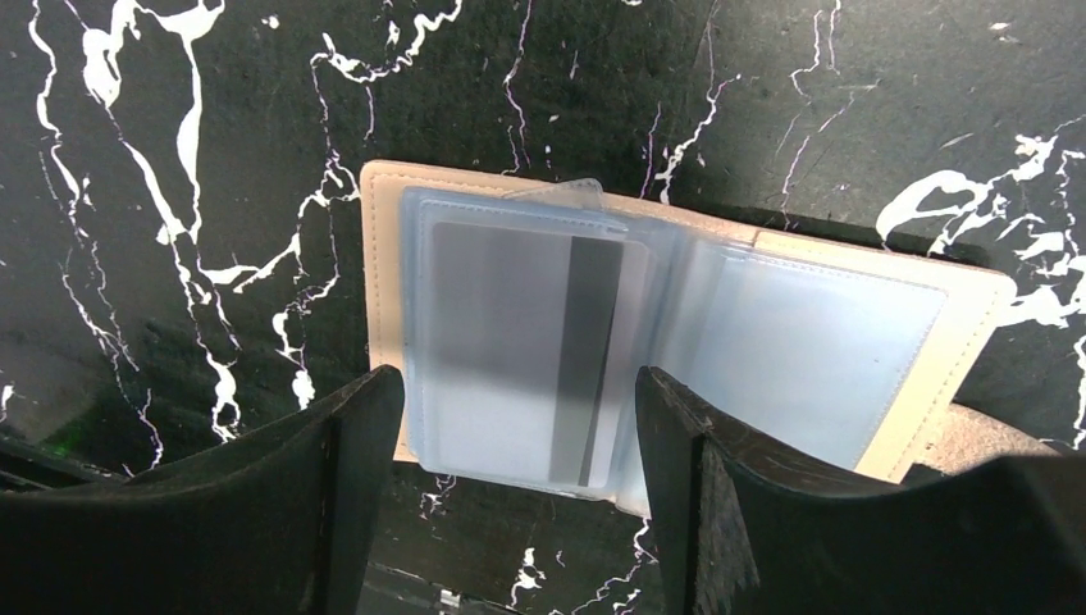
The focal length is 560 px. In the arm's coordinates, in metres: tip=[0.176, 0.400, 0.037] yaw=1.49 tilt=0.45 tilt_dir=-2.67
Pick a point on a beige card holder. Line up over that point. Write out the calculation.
Beige card holder: at (975, 288)
Where the gripper would land: (528, 350)
Offset right in the picture: about 0.107 m
Offset up in the picture: about 0.030 m
Picture right, in the arm's axes = (cos(yaw), sin(yaw)) = (cos(1.49), sin(1.49)) = (0.081, 0.997)
Picture up, in the arm's axes = (-sin(yaw), cos(yaw)) = (-0.997, 0.081)
Move = offset right * picture right + offset up * picture up = 0.107 * (0.081, 0.997) + 0.030 * (-0.997, 0.081) = (-0.021, 0.109) m
Goal = tip + move = (0.176, 0.400) + (-0.021, 0.109) = (0.155, 0.509) m
Distance to move = sqrt((-0.021)^2 + 0.109^2) = 0.111 m
Lined up already (within 0.02 m)? 0.111 >= 0.02, so no
